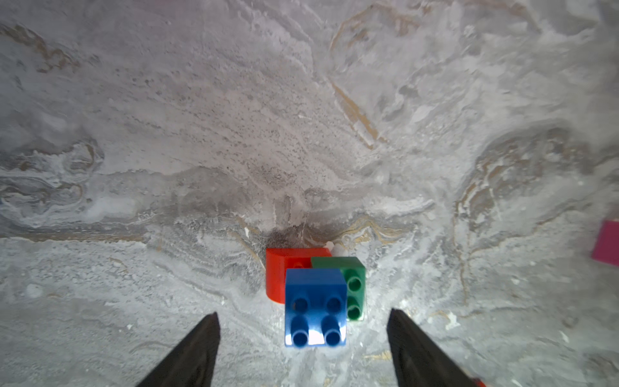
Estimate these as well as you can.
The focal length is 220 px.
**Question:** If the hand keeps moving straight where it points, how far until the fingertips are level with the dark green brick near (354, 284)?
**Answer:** 3.1 centimetres

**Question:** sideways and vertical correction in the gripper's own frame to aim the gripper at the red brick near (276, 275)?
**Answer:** left by 1.8 centimetres, down by 2.1 centimetres

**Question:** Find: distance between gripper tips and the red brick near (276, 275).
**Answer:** 5.3 centimetres

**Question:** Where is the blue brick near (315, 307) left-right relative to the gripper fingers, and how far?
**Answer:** right by 0.6 centimetres

